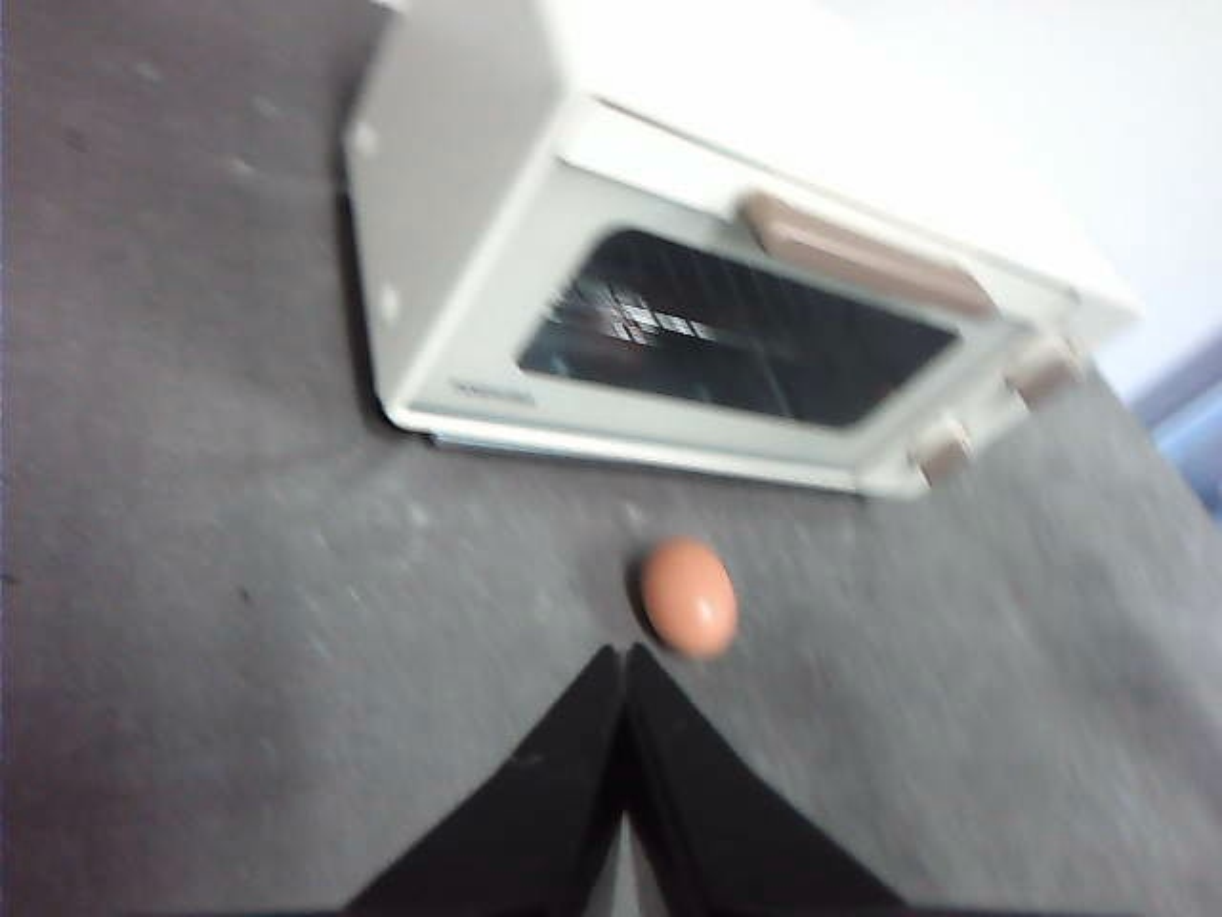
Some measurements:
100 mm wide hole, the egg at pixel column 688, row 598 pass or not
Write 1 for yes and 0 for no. 1
